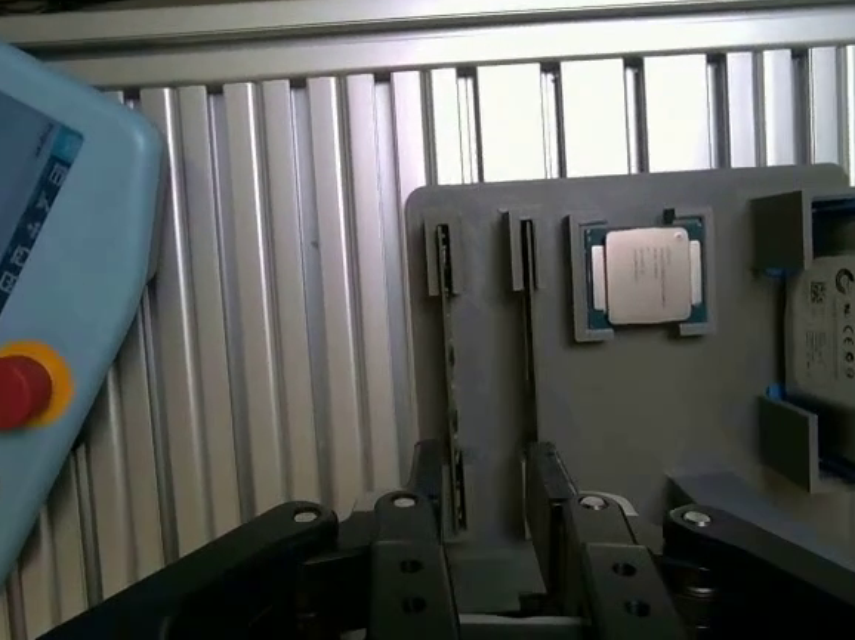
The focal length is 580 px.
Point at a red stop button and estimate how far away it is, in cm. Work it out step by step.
Location: (9, 389)
Endpoints: (8, 356), (8, 429)
Size in pixels = 429 − 356 = 73 px
Real size ≈ 2.9 cm
Distance = focal length × real size / size in pixels = 580 × 2.9 / 73 = 23.0 cm
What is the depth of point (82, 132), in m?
0.242
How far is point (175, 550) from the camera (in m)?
0.289
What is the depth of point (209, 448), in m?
0.285
